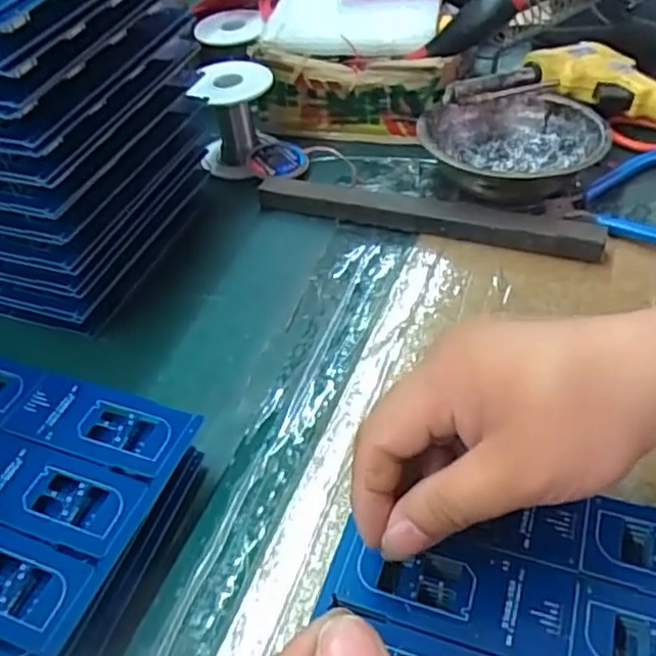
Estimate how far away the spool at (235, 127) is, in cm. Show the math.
Endpoints: (231, 60), (231, 180)
True size ≈ 9.2 cm
Size in the image = 180 - 60 = 120 px
Focal length ≈ 690 px
Depth = focal length * true size / size in the image = 690 * 9.2 / 120 = 52.9 cm
